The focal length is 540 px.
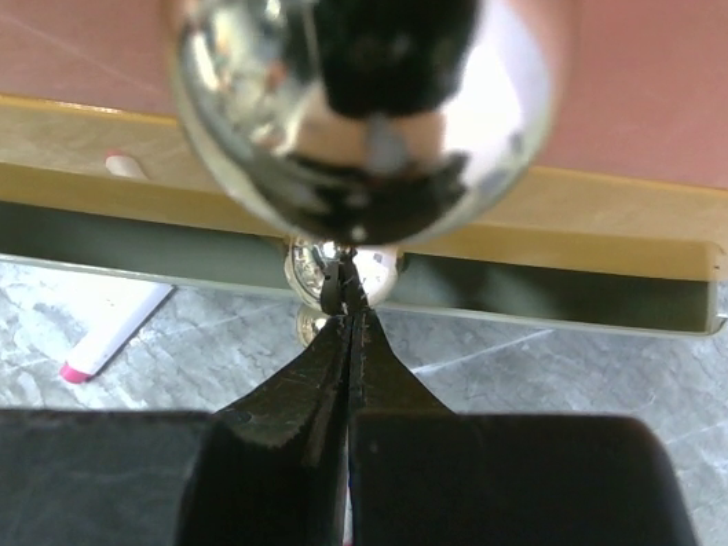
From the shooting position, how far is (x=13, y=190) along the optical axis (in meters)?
0.135

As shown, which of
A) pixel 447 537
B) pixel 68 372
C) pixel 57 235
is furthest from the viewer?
pixel 68 372

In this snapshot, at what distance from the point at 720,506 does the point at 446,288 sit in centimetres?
18.6

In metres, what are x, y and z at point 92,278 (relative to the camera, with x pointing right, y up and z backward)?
(-0.116, -0.002, -0.233)

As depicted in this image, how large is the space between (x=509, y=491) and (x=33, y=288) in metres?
0.250

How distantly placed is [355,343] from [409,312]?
126 mm

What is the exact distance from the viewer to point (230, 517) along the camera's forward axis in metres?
0.041

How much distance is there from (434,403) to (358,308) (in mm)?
46

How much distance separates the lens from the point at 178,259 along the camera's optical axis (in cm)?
15.5

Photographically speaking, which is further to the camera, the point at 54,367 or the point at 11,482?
the point at 54,367

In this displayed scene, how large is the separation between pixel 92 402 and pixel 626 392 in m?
0.234

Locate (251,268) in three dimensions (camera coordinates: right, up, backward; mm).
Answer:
(-32, 1, -155)

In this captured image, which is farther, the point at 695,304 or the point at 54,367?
the point at 54,367

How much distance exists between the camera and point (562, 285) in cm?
16.3

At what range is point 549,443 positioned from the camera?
0.033m

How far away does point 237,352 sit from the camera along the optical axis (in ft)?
0.772

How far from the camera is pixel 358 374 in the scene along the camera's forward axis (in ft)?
0.317

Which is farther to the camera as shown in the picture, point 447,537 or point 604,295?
point 604,295

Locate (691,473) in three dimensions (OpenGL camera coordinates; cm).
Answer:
(14.8, -9.1, -24.3)

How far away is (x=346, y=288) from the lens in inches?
4.99

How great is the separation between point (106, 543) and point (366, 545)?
1.4cm

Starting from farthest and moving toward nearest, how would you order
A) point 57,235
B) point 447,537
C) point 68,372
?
1. point 68,372
2. point 57,235
3. point 447,537

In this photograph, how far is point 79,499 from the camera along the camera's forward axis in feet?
0.103
